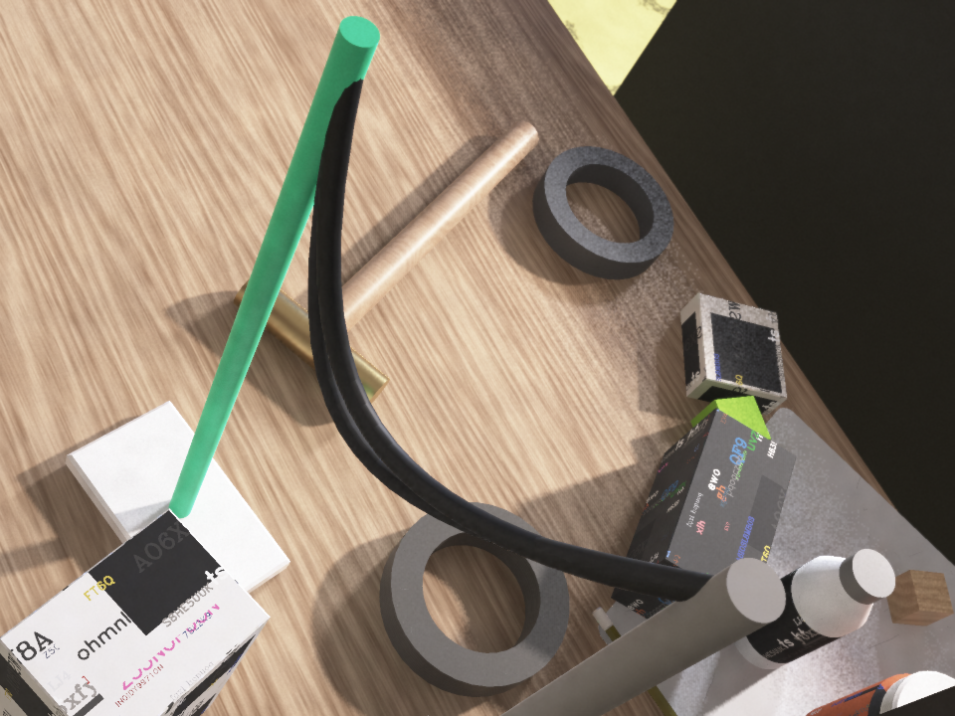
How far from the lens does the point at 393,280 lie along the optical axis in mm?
790

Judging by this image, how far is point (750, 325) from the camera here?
2.880 ft

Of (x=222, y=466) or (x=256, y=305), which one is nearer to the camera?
(x=256, y=305)

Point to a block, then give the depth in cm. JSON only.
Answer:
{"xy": [919, 599], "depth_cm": 80.3}

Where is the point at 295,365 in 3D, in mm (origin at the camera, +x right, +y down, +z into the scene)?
(-119, 5, 752)

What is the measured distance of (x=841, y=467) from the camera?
0.878 meters

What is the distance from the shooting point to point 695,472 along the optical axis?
73.2 cm

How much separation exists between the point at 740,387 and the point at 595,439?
120 millimetres

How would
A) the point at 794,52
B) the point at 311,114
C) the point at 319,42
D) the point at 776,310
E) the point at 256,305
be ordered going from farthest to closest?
the point at 776,310 → the point at 794,52 → the point at 319,42 → the point at 256,305 → the point at 311,114

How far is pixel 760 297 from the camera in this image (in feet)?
4.647

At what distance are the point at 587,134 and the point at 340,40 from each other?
629mm

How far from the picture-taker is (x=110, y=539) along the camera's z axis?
653mm

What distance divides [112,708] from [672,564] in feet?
1.153

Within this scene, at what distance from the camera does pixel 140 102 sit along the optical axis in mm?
813

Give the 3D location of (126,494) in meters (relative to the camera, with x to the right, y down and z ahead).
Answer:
(-0.199, 0.078, 0.654)

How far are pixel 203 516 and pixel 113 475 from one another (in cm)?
5.5

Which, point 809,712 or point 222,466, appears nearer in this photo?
point 222,466

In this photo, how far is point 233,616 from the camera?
1.623ft
